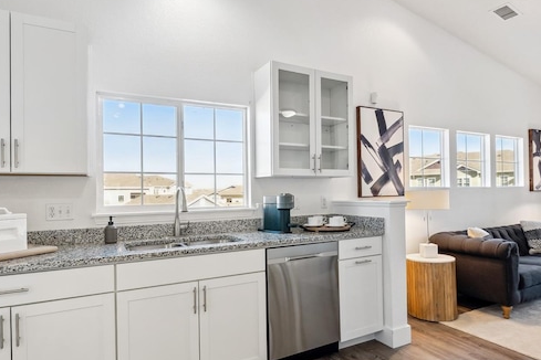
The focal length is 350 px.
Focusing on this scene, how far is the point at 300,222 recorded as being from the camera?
3172 mm

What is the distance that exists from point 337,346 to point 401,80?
2.94 m

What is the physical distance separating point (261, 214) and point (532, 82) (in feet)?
16.4

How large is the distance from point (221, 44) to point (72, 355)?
246 centimetres

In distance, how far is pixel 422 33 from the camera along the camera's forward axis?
4.19 m

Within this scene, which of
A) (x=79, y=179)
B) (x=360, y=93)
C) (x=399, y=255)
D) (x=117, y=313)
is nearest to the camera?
(x=117, y=313)

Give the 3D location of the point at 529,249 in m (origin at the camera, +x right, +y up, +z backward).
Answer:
(3.22, -0.87, -4.29)

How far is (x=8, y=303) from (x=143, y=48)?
6.32ft

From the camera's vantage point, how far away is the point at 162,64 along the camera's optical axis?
2.72 meters

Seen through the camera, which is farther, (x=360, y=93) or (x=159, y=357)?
(x=360, y=93)

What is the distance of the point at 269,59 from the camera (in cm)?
319

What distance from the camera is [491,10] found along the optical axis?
3.93 m

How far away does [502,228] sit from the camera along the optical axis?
4.44 meters

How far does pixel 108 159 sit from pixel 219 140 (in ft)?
2.90

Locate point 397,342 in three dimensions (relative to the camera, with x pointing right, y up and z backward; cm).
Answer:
(102, -131, -270)

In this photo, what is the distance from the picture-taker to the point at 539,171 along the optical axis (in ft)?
17.4

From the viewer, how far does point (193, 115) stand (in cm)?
287

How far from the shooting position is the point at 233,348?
7.05ft

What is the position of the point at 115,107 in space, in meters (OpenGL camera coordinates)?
(-1.15, 0.53, -2.59)

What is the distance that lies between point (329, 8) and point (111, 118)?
2368 millimetres

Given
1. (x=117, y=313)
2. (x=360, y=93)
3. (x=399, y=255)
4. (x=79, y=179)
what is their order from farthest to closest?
1. (x=360, y=93)
2. (x=399, y=255)
3. (x=79, y=179)
4. (x=117, y=313)

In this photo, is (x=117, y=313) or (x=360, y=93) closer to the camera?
(x=117, y=313)

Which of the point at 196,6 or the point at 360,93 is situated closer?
the point at 196,6
